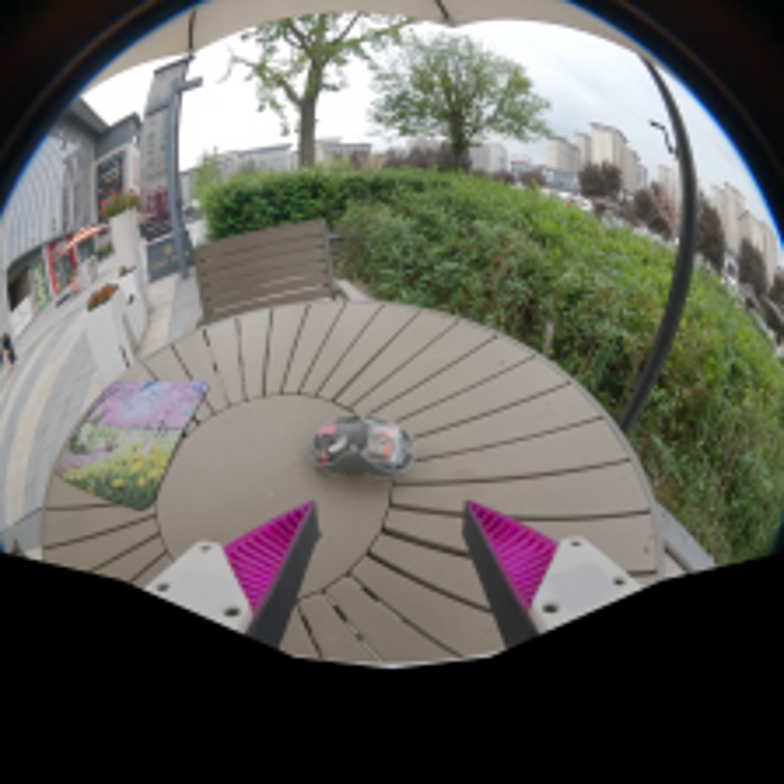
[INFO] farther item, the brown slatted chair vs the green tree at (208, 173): the green tree
